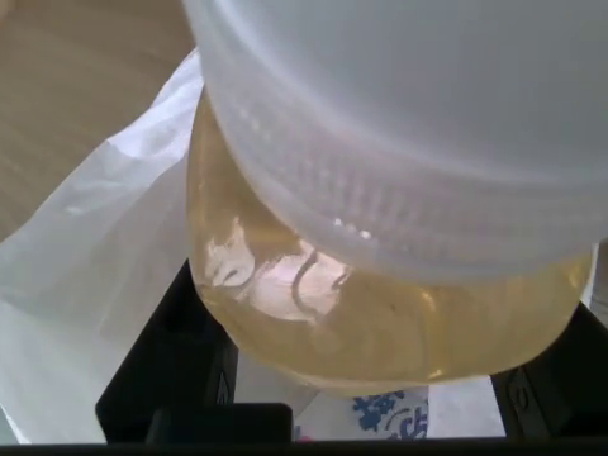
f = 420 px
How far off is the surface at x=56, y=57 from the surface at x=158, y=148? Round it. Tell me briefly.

From the surface at x=158, y=148 to the surface at x=56, y=57 it is 32 centimetres.

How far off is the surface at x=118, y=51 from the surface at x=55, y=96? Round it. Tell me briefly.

From the surface at x=55, y=96 to the surface at x=118, y=51 it is 8 centimetres.

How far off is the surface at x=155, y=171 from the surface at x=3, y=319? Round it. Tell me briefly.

From the surface at x=3, y=319 to the surface at x=155, y=171 it is 11 centimetres.

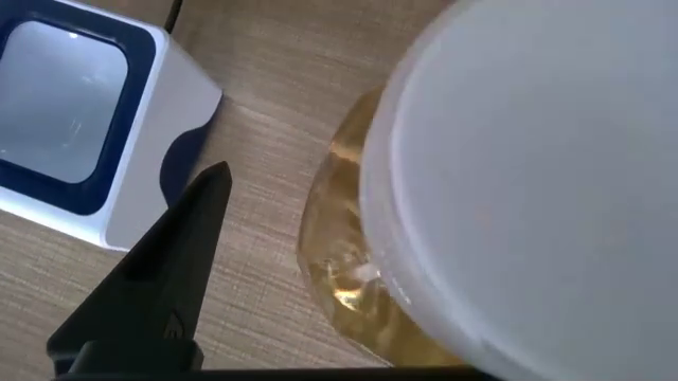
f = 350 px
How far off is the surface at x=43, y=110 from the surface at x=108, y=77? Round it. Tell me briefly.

From the surface at x=108, y=77 to the surface at x=43, y=110 it is 3 centimetres.

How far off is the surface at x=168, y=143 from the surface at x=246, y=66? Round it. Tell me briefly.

From the surface at x=246, y=66 to the surface at x=168, y=143 it is 8 centimetres.

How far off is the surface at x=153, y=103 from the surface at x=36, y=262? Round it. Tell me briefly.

From the surface at x=36, y=262 to the surface at x=153, y=103 it is 14 centimetres.

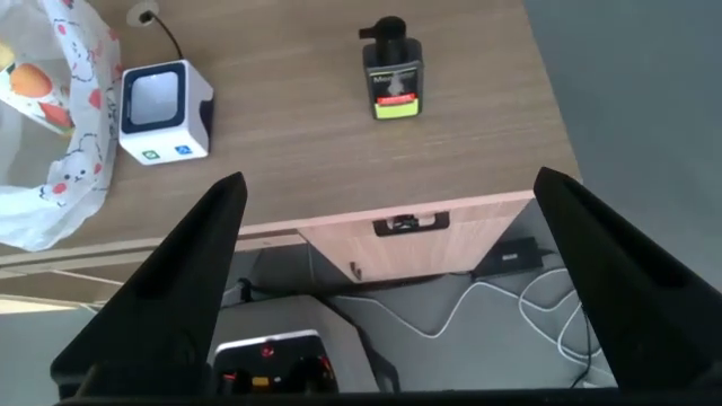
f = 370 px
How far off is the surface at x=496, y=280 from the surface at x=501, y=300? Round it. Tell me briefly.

From the surface at x=501, y=300 to the surface at x=496, y=280 it is 6 centimetres.

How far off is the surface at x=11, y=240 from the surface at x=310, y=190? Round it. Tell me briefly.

From the surface at x=310, y=190 to the surface at x=11, y=240 it is 36 centimetres.

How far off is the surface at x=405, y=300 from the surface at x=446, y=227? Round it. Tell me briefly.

From the surface at x=446, y=227 to the surface at x=405, y=300 it is 66 centimetres.

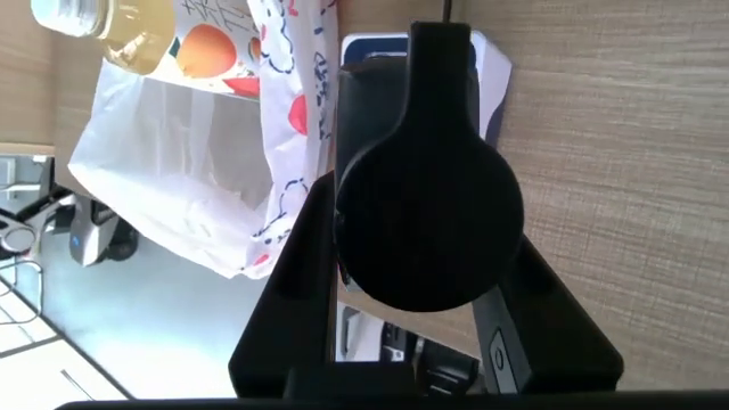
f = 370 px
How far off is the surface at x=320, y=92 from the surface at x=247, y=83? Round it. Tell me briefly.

From the surface at x=247, y=83 to the surface at x=320, y=92 it is 8 centimetres.

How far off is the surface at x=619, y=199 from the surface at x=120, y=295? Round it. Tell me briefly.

From the surface at x=120, y=295 to the surface at x=619, y=199 it is 235 centimetres.

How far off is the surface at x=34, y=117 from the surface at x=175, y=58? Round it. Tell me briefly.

From the surface at x=175, y=58 to the surface at x=34, y=117 it is 56 centimetres.

